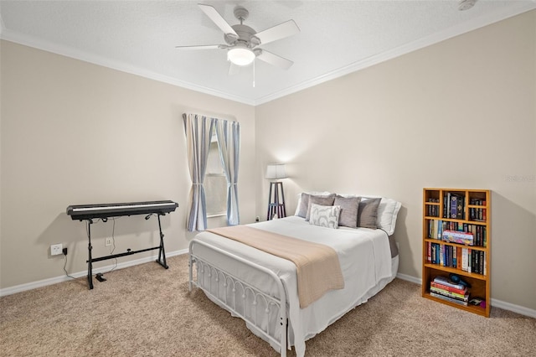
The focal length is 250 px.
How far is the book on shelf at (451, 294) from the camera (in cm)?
242.6
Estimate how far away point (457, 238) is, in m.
2.42
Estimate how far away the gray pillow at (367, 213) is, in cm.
293.8
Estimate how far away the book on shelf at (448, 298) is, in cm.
243.0
